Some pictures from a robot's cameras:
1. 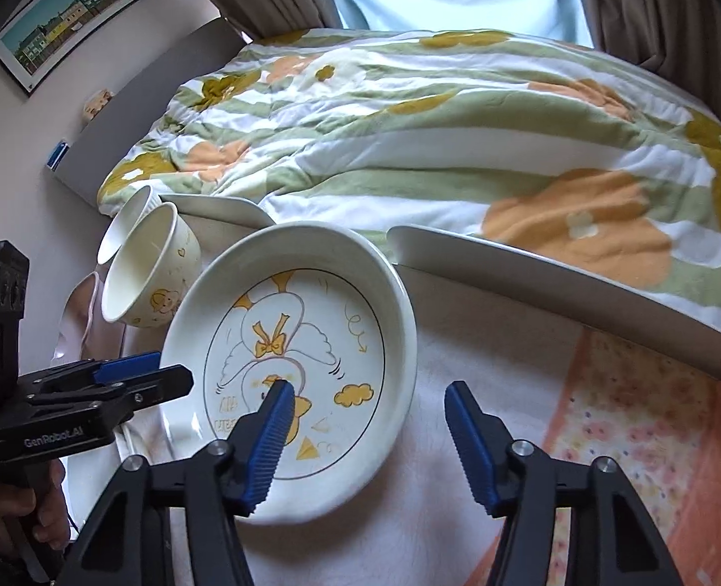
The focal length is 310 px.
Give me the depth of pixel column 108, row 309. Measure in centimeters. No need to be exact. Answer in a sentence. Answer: Pixel column 108, row 309 has a depth from the camera of 20 cm.
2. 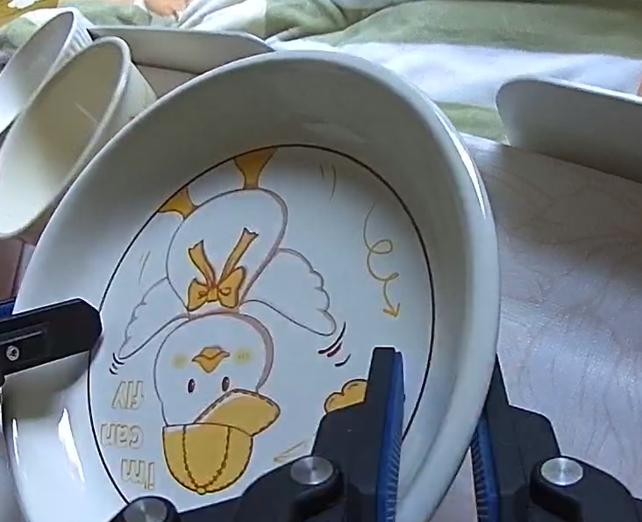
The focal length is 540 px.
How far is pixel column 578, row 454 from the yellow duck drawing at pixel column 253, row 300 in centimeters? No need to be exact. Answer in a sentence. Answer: Measured in 3D, the distance from pixel column 578, row 454 to the yellow duck drawing at pixel column 253, row 300 is 10 cm.
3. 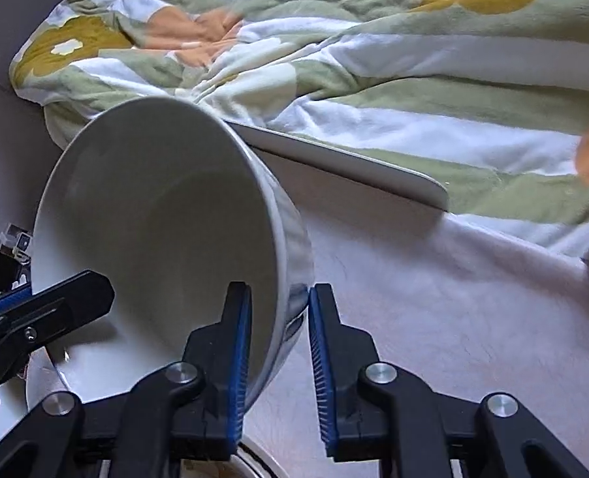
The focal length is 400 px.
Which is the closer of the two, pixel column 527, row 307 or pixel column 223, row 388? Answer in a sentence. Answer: The nearer to the camera, of pixel column 527, row 307 and pixel column 223, row 388, is pixel column 223, row 388.
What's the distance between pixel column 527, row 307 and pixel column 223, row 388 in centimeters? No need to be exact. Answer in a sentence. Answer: The estimated distance from pixel column 223, row 388 to pixel column 527, row 307 is 21 cm.
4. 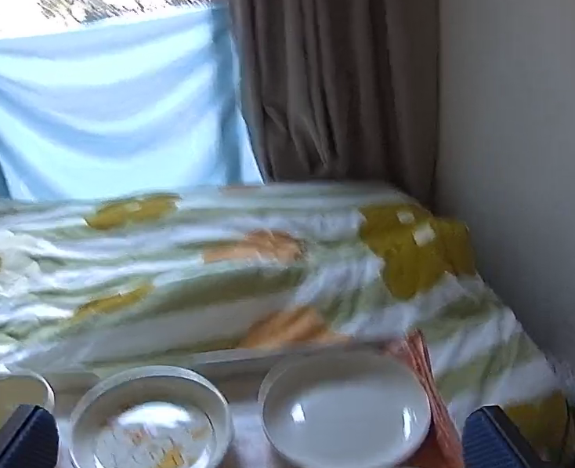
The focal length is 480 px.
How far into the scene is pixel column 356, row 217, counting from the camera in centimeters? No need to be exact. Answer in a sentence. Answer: The camera sees pixel column 356, row 217 at a depth of 123 cm.
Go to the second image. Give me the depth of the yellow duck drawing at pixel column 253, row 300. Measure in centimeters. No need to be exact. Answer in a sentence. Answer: As far as I can tell, the yellow duck drawing at pixel column 253, row 300 is 16 cm from the camera.
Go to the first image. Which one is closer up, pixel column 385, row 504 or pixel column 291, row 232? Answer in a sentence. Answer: Of pixel column 385, row 504 and pixel column 291, row 232, the one in front from the camera's view is pixel column 385, row 504.
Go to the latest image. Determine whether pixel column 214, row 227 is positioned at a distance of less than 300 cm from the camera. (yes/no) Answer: Yes
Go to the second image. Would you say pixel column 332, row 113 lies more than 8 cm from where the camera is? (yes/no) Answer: Yes
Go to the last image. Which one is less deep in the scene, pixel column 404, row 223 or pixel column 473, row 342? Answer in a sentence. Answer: In the depth comparison of pixel column 404, row 223 and pixel column 473, row 342, the closer one is pixel column 473, row 342.
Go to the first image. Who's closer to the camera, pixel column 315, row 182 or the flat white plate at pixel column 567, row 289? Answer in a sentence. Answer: The nearer to the camera, of pixel column 315, row 182 and the flat white plate at pixel column 567, row 289, is the flat white plate at pixel column 567, row 289.
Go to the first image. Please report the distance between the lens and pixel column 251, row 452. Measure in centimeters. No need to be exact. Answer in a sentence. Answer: The camera sees pixel column 251, row 452 at a depth of 7 cm.
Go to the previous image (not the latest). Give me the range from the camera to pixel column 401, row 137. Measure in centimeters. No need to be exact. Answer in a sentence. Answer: The image puts pixel column 401, row 137 at a depth of 48 cm.
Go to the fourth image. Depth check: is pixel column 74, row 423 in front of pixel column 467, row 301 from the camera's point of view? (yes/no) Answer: Yes
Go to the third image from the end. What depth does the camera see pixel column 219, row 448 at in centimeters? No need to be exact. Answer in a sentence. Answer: The depth of pixel column 219, row 448 is 15 cm.
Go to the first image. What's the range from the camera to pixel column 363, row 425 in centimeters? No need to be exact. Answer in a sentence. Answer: Pixel column 363, row 425 appears at a camera distance of 14 cm.
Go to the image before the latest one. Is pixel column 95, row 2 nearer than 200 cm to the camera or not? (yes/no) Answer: Yes
